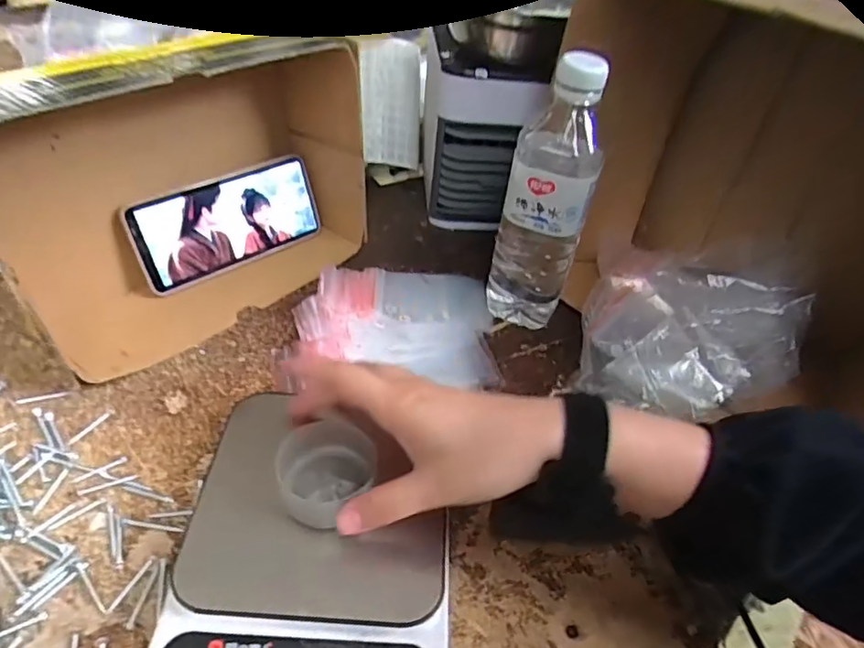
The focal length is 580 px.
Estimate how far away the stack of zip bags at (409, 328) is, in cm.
48.0
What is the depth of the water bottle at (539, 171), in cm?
44.1
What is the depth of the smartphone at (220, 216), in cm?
50.3
